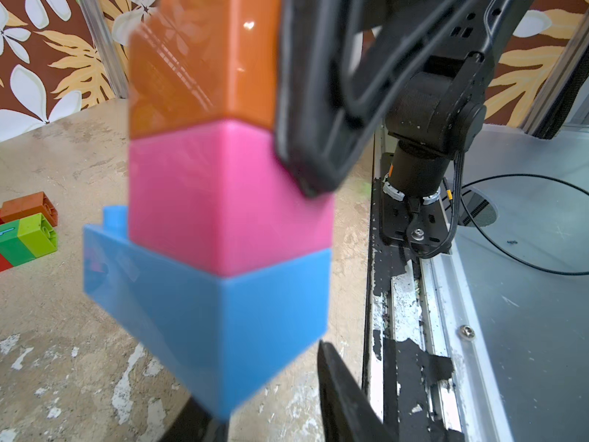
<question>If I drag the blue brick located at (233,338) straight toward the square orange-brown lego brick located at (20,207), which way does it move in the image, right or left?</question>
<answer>left</answer>
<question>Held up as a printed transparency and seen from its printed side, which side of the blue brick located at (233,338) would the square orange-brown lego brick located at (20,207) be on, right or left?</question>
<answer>left</answer>
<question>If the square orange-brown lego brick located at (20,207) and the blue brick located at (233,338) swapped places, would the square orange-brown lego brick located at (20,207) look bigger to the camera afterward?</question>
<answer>yes</answer>
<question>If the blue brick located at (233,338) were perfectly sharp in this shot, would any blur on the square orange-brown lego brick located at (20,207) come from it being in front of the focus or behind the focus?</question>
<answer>behind the focus</answer>
